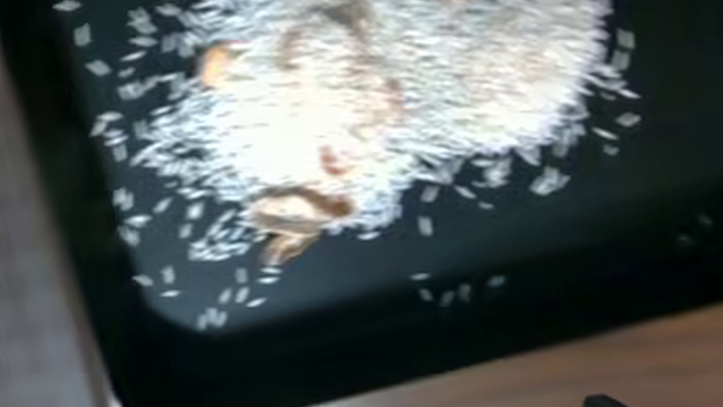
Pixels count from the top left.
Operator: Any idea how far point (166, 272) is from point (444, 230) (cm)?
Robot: approx 11.0 centimeters
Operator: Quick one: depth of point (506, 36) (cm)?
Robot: The camera is 25.9 centimeters from point (506, 36).
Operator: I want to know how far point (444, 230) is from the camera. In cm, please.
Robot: The depth is 27.0 centimeters.
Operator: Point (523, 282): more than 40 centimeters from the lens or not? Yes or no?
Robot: No
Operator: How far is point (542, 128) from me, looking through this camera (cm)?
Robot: 26.7 centimeters, roughly.
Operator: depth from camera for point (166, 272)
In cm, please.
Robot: Its depth is about 26.0 centimeters.
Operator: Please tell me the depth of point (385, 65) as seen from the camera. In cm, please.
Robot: Somewhere near 25.5 centimeters.
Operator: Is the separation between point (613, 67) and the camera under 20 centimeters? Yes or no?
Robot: No
